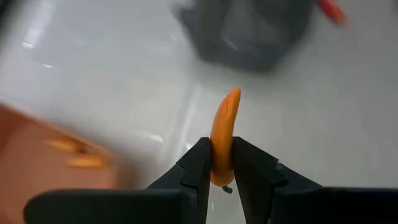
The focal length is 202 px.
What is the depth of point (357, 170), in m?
0.232
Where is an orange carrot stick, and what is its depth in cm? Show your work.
Position in the image: (223, 133)
Endpoints: (209, 138), (232, 140)
Size in the image = √((232 - 209)² + (140 - 138)²) = 23 px
Real size ≈ 1.1 cm
Distance from the camera = focal length × real size / size in the image = 202 × 1.1 / 23 = 9.7 cm
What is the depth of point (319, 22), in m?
0.277
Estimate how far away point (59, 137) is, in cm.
26.6
